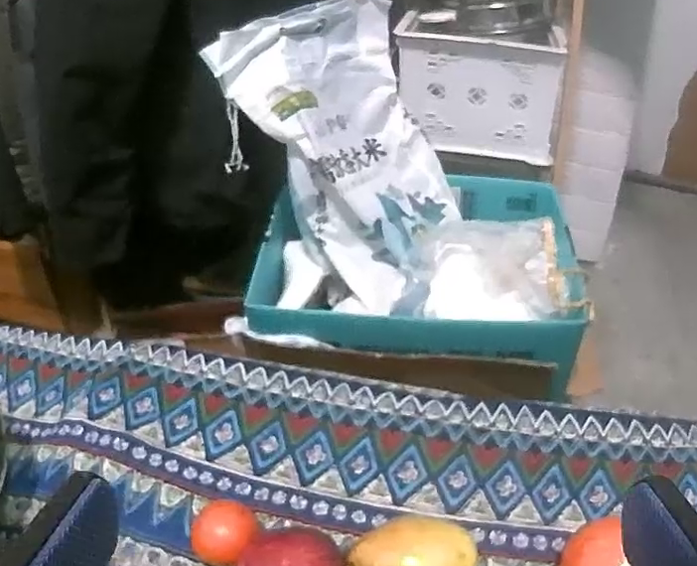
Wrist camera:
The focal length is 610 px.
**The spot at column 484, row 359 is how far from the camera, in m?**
0.60

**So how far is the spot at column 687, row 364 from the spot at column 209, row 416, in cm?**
92

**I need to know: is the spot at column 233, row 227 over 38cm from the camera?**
yes

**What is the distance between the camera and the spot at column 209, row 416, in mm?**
466

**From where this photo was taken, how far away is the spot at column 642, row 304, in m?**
1.16

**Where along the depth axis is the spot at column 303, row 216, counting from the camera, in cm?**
67

